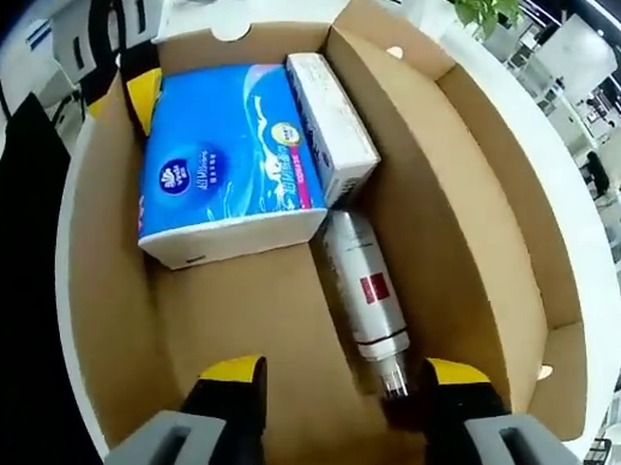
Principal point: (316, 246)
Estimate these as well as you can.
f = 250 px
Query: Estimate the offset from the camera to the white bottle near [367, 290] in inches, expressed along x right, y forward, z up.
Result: 0.7, 5.5, -0.9
